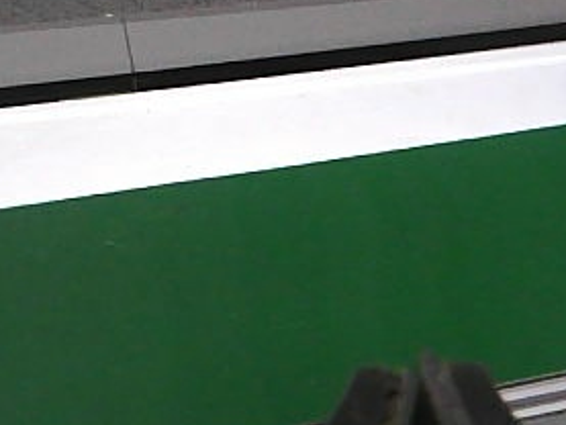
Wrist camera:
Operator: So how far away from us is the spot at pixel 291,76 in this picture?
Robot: 66.2 cm.
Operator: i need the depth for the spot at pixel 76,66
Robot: 64.6 cm.
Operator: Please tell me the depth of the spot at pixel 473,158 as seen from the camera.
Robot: 47.6 cm.
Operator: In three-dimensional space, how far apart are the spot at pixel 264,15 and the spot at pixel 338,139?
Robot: 9.7 cm.
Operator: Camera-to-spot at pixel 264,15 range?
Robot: 63.9 cm.
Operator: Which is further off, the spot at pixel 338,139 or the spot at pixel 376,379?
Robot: The spot at pixel 338,139.
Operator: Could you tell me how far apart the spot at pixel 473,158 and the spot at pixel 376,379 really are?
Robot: 37.3 cm.
